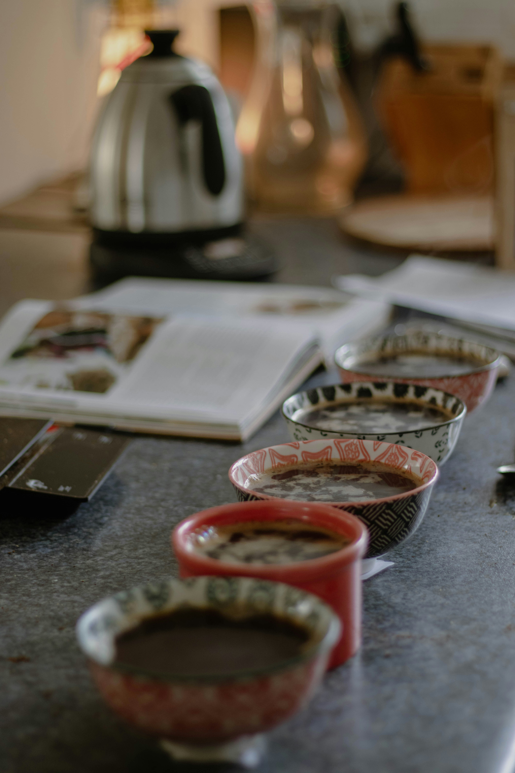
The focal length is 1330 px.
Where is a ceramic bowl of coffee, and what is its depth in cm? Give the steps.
Location: (208, 660)
Opposite edges: (90, 662), (326, 658)
Size in the image = √((326 - 90)² + (662 - 658)²) = 236 px
Actual size ≈ 10.2 cm
Depth = focal length × actual size / size in the image = 1330 × 10.2 / 236 = 57.5 cm
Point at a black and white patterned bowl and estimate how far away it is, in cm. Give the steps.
Location: (355, 450)
Opposite edges: (235, 461), (428, 501)
Size in the image = √((428 - 235)² + (501 - 461)²) = 197 px
Actual size ≈ 11.0 cm
Depth = focal length × actual size / size in the image = 1330 × 11.0 / 197 = 74.3 cm
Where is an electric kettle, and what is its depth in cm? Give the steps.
Location: (171, 176)
Opposite edges: (147, 32), (184, 276)
Size in the image = √((184 - 147)² + (276 - 32)²) = 247 px
Actual size ≈ 27.2 cm
Depth = focal length × actual size / size in the image = 1330 × 27.2 / 247 = 146.5 cm
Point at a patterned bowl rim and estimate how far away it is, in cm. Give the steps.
Location: (110, 633)
Opposite edges: (76, 633), (340, 626)
Size in the image = √((340 - 76)² + (633 - 626)²) = 264 px
Actual size ≈ 11.3 cm
Depth = focal length × actual size / size in the image = 1330 × 11.3 / 264 = 56.9 cm
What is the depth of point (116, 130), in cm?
146.5
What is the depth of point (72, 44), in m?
1.925
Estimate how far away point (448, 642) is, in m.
0.680
